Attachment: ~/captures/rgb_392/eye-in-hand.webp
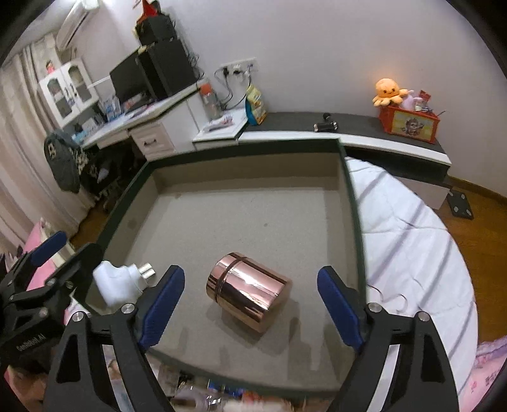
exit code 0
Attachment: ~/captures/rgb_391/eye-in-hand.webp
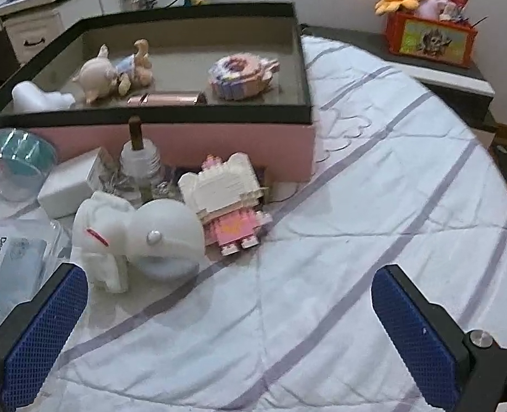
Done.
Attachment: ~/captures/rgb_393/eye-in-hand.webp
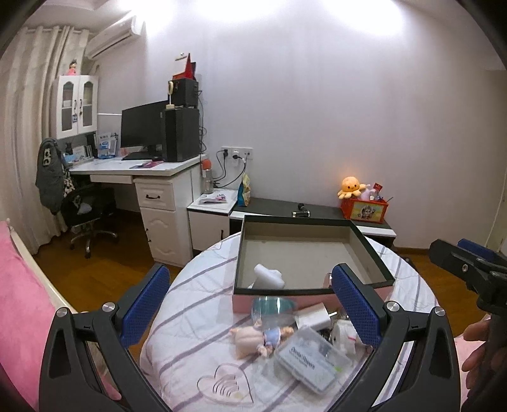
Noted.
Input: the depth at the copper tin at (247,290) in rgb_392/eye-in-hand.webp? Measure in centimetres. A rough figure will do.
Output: 12 centimetres
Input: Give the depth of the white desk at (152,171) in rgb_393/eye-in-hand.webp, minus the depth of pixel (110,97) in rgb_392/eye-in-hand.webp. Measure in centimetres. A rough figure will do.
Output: -31 centimetres
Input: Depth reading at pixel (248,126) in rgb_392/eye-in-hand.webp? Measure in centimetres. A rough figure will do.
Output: 107 centimetres
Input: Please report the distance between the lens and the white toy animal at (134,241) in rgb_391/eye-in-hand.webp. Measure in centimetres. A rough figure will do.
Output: 15 centimetres
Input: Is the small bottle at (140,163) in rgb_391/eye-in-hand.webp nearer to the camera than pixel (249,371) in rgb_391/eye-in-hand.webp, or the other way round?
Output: pixel (249,371) in rgb_391/eye-in-hand.webp
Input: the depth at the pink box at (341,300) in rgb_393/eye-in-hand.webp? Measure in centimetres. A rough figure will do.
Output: 9 centimetres
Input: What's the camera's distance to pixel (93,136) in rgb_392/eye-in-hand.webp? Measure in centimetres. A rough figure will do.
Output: 133 centimetres
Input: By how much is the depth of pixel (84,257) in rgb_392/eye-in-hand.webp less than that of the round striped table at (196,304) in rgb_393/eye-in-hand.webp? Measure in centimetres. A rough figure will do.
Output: 19 centimetres
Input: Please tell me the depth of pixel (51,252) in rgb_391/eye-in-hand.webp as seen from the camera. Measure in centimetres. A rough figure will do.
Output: 16 centimetres
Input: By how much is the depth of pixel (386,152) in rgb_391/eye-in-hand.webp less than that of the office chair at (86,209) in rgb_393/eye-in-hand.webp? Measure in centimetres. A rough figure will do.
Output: 96 centimetres
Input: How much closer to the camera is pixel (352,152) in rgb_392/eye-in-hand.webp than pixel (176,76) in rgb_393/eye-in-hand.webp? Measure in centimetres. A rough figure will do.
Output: 26 centimetres
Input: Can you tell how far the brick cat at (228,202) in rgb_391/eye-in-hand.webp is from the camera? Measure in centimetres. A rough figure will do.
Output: 18 centimetres
